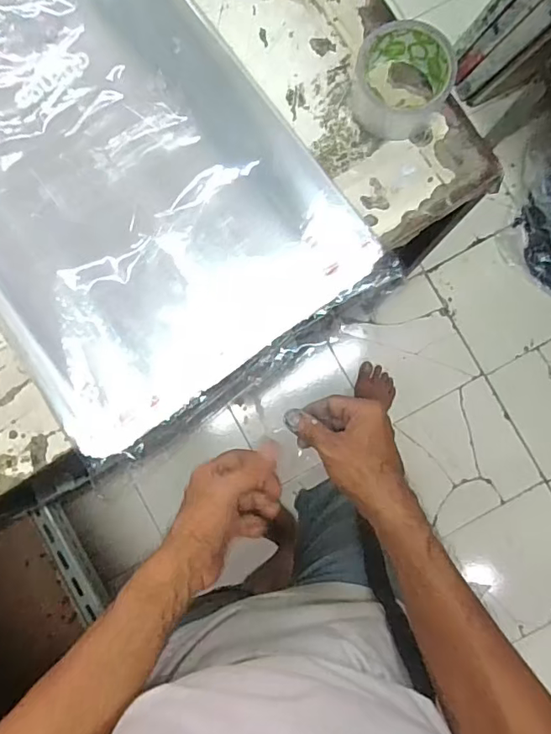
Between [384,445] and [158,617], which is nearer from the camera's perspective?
[158,617]

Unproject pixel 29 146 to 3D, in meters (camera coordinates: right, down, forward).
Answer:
(-0.224, -0.201, 0.467)

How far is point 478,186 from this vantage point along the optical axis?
0.504m

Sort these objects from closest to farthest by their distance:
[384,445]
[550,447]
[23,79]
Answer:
[384,445], [23,79], [550,447]

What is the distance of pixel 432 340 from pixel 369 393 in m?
0.214

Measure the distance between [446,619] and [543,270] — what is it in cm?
106.8

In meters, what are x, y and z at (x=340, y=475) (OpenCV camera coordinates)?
(0.054, 0.090, 0.422)

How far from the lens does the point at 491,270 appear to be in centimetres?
125.7

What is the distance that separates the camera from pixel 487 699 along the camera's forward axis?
1.163 ft

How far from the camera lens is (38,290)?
44.2 cm

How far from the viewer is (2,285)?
0.444 meters

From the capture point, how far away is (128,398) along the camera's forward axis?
45.2cm

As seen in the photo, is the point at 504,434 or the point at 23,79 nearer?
the point at 23,79

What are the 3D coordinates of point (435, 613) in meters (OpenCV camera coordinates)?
(0.119, 0.183, 0.380)

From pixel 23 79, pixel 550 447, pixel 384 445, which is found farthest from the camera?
pixel 550 447

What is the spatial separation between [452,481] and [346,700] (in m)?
1.024

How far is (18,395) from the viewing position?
19.51 inches

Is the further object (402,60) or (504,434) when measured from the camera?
(504,434)

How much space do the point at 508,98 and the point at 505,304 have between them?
1.520 feet

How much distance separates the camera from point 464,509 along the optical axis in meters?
1.231

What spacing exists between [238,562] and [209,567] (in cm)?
77.2

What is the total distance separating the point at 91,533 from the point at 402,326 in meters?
0.845

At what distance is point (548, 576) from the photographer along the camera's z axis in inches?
48.19
